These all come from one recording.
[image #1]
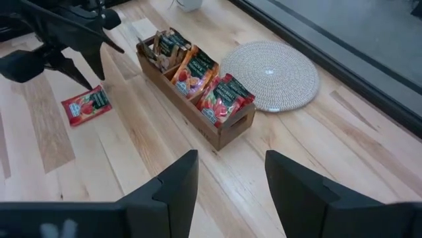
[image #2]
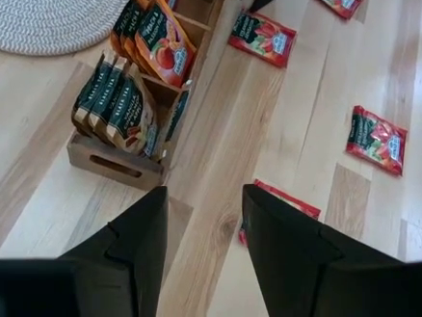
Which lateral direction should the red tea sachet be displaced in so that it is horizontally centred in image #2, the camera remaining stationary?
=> left
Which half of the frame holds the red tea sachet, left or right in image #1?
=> left
